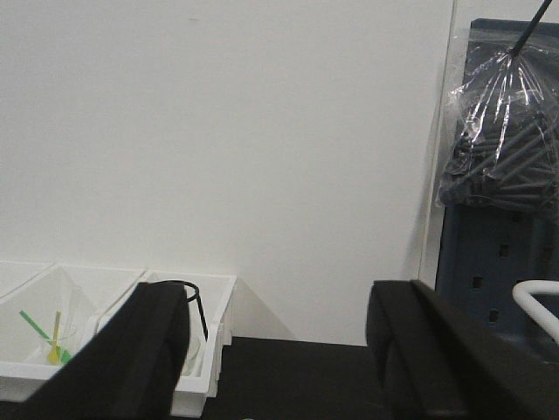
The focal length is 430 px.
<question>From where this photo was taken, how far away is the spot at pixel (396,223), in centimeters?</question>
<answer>72.4 centimeters.</answer>
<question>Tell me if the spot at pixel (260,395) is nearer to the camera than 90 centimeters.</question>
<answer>yes</answer>
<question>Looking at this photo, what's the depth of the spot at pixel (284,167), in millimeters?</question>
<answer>It's 713 millimeters away.</answer>
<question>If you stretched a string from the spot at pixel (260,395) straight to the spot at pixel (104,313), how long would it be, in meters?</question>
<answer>I get 0.247 meters.</answer>
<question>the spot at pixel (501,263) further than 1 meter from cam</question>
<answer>no</answer>
